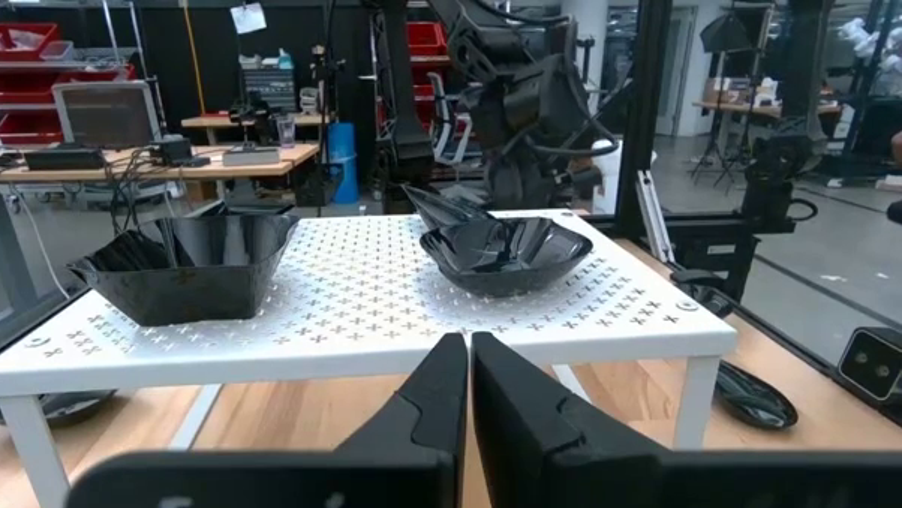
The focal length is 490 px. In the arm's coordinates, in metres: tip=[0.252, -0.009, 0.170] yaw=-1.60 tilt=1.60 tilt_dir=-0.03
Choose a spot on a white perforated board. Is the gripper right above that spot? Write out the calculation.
White perforated board: at (360, 307)
Spot straight below the gripper: below the image
Error right in the image ≈ -0.044 m
Error up in the image ≈ 0.125 m
Image right, in the arm's axes = (cos(yaw), sin(yaw)) = (cos(-1.60), sin(-1.60)) = (-0.029, -1.000)
Image up, in the arm's axes = (-sin(yaw), cos(yaw)) = (1.000, -0.029)
Move = error right × image right + error up × image up = -0.044 × (-0.029, -1.000) + 0.125 × (1.000, -0.029) = (0.126, 0.040) m
Goal = tip + move = (0.252, -0.009) + (0.126, 0.040) = (0.378, 0.031) m
Length of the move = √(0.126² + 0.040²) = 0.132 m
Lined up (within 0.02 m)? 0.132 ≥ 0.02, so no
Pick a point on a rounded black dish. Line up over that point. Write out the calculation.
Rounded black dish: at (501, 256)
Spot straight below the gripper: below the image
Error right in the image ≈ 0.029 m
Error up in the image ≈ 0.158 m
Image right, in the arm's axes = (cos(yaw), sin(yaw)) = (cos(-1.60), sin(-1.60)) = (-0.029, -1.000)
Image up, in the arm's axes = (-sin(yaw), cos(yaw)) = (1.000, -0.029)
Move = error right × image right + error up × image up = 0.029 × (-0.029, -1.000) + 0.158 × (1.000, -0.029) = (0.157, -0.034) m
Goal = tip + move = (0.252, -0.009) + (0.157, -0.034) = (0.409, -0.043) m
Length of the move = √(0.157² + (-0.034)²) = 0.161 m
Lined up already (within 0.02 m)? 0.161 ≥ 0.02, so no
